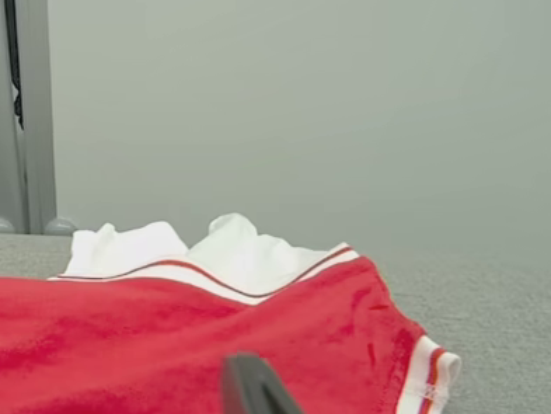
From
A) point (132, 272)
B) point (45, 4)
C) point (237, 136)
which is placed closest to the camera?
point (132, 272)

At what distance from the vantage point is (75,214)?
73.0 centimetres

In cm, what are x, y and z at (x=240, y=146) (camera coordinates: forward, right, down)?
(71.7, -3.5, -5.8)

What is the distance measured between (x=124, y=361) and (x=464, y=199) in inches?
21.67

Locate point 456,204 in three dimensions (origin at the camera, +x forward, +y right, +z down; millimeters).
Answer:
(761, 167, 1)

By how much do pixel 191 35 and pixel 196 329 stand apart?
0.437 m

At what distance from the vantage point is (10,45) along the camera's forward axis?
0.671m

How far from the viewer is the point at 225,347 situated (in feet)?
0.878

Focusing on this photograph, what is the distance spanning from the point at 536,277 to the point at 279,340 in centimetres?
20.7

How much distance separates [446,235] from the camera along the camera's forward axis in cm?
77.4

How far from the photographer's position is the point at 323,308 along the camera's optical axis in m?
0.305

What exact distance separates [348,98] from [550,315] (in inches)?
14.05

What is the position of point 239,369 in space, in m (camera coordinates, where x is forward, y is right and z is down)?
(0.102, -0.005, 0.023)

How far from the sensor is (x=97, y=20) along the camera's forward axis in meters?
0.657

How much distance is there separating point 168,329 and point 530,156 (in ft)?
1.765

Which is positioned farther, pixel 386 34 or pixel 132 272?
pixel 386 34

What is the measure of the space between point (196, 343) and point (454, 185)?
0.515 meters

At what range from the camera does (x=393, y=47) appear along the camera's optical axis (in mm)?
695

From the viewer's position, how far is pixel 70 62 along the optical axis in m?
0.671

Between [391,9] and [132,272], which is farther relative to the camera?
[391,9]

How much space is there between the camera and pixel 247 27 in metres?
0.674

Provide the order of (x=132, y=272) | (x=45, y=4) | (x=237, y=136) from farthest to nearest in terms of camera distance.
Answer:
(x=237, y=136)
(x=45, y=4)
(x=132, y=272)

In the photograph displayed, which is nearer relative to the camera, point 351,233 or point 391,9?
point 391,9
